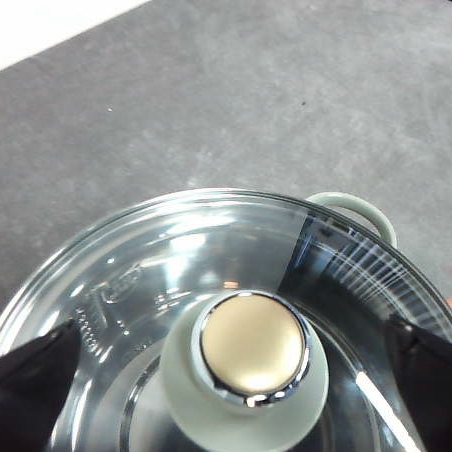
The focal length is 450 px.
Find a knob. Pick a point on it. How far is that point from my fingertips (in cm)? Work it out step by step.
Where the fingertips would meet: pixel (233, 332), depth ≈ 13.3 cm
Knob: pixel (249, 358), depth ≈ 16.8 cm
Forward = object depth - fingertip depth = 16.8 - 13.3 = 3.5 cm
Right of the fingertips ≈ 0.6 cm
Down from the fingertips ≈ 1.7 cm
Total distance = sqrt(forward^2 + right^2 + down^2) = sqrt(3.5^2 + 0.6^2 + 1.7^2) = 3.9 cm
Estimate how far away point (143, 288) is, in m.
0.27
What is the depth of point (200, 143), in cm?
49.8
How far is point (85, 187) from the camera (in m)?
0.45
